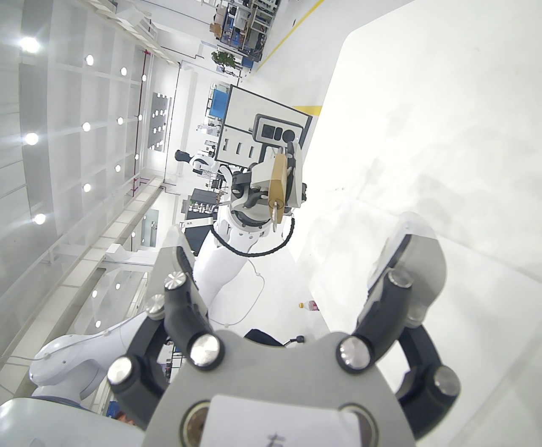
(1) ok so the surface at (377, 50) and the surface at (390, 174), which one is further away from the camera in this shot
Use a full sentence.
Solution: Comparing the surface at (377, 50) with the surface at (390, 174), the object at greater depth is the surface at (377, 50).
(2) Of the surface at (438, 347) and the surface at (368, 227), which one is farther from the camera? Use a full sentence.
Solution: As for the surface at (368, 227) and the surface at (438, 347), the farther away is the surface at (368, 227).
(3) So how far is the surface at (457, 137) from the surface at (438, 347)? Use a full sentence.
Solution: Between the surface at (457, 137) and the surface at (438, 347), the distance is 23.8cm.
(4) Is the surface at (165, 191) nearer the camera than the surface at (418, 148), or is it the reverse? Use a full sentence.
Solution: Measured from the camera, the closer of the surface at (165, 191) and the surface at (418, 148) is the surface at (418, 148).
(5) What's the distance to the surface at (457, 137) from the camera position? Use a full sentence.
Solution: In this image, the depth of the surface at (457, 137) is roughly 23.1cm.
